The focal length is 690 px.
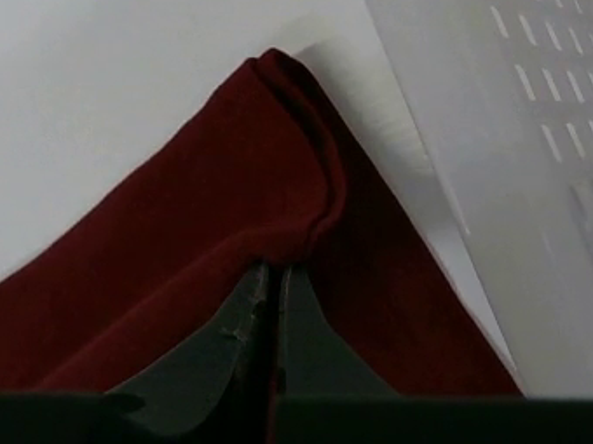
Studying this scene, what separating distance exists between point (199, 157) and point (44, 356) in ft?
0.328

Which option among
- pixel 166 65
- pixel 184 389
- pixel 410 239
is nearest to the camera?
pixel 184 389

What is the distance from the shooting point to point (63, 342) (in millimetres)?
254

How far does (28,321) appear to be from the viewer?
260 mm

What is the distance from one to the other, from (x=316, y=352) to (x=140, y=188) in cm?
15.2

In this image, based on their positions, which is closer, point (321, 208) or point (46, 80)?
point (321, 208)

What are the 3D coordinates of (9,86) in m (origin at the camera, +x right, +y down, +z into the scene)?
(-0.114, -0.054, 0.270)

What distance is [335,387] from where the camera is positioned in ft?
0.275

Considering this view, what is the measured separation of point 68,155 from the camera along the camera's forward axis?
0.259 m

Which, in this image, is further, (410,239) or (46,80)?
(46,80)

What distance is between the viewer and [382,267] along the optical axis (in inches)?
8.04

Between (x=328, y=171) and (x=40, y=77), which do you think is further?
(x=40, y=77)

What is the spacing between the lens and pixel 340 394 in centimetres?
8.1

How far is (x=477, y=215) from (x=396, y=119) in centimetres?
11.1

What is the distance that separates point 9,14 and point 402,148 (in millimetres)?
170

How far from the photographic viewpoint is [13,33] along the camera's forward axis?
10.56 inches

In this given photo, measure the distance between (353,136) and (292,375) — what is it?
0.430ft

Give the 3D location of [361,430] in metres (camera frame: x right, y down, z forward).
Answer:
(0.003, 0.010, 0.034)

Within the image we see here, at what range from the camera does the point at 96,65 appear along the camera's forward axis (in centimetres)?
25.2

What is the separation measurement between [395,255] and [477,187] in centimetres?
10.5

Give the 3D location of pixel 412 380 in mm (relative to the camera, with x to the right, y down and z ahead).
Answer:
(34, 46, 202)

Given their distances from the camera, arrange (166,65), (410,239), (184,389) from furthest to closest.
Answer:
1. (166,65)
2. (410,239)
3. (184,389)

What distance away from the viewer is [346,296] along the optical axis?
20.6 cm
